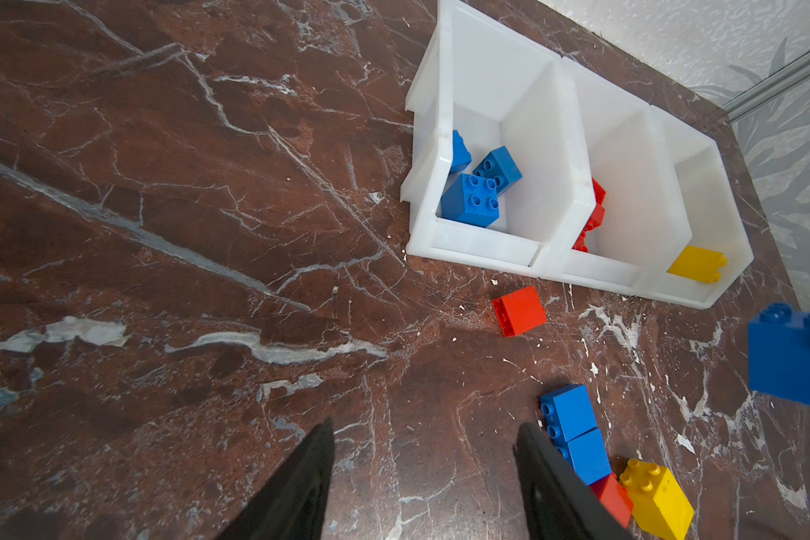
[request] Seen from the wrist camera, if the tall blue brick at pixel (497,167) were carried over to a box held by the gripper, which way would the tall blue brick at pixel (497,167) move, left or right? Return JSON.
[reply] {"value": "left"}
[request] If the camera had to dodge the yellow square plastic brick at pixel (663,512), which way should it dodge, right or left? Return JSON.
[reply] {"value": "left"}
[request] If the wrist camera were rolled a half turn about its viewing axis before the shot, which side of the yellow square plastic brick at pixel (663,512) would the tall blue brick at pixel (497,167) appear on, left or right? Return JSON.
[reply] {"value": "right"}
